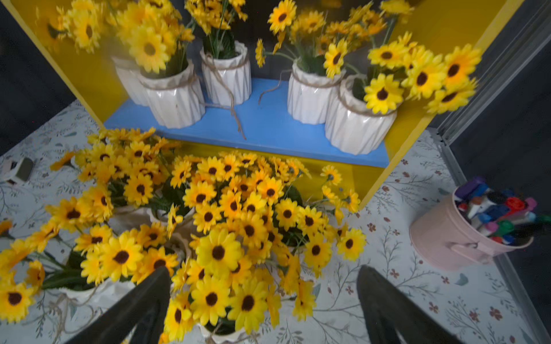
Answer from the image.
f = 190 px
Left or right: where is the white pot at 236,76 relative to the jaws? left
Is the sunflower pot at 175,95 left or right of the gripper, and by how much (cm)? left: 14.6 cm
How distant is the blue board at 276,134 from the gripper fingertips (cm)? around 26.5 cm
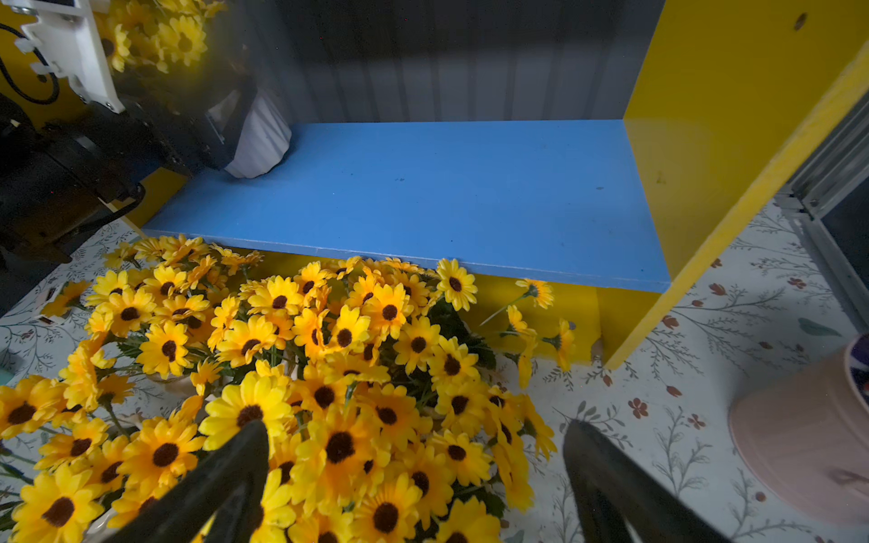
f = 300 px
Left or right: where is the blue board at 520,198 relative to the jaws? right
